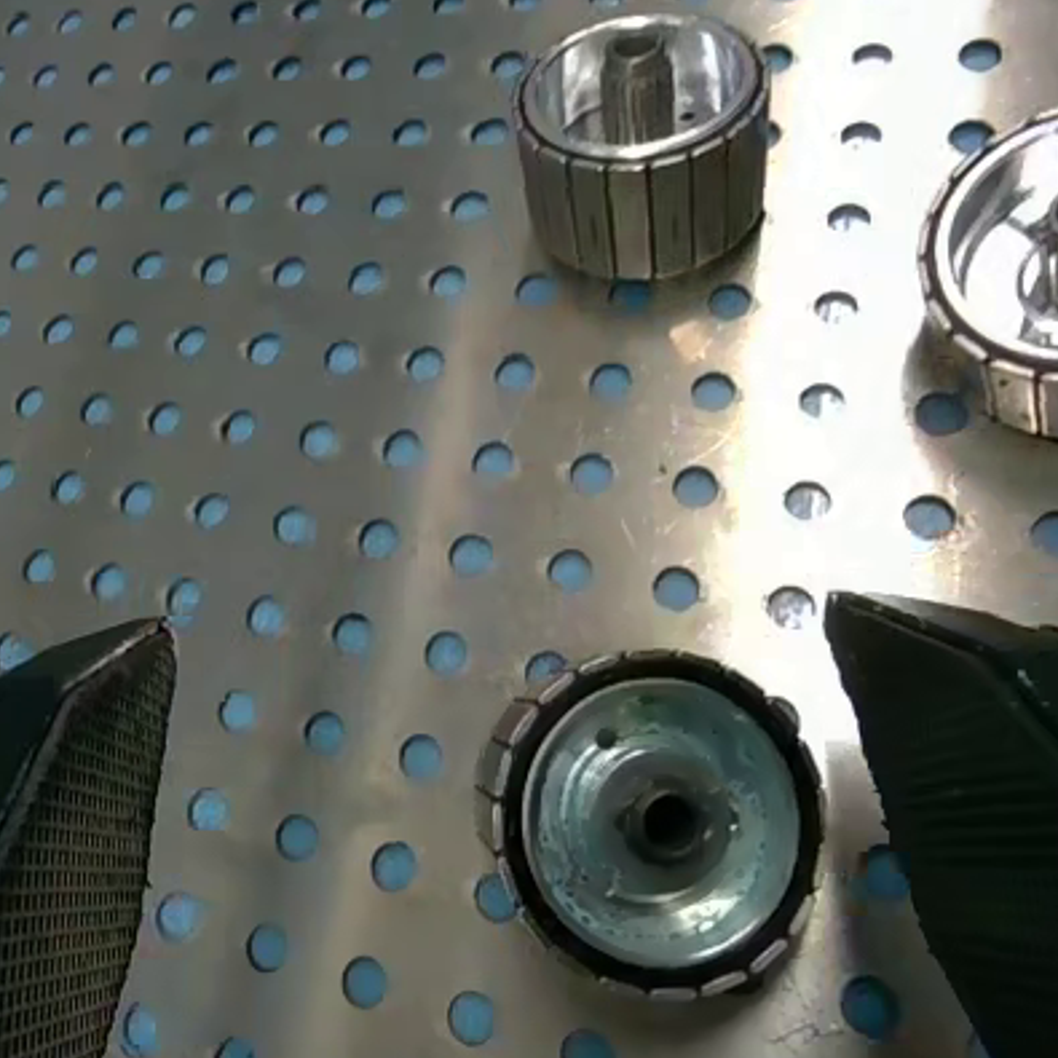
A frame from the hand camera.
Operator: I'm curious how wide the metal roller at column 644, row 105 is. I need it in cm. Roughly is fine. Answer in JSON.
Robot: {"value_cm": 4}
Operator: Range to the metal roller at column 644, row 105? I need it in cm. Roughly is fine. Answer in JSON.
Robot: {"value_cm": 16}
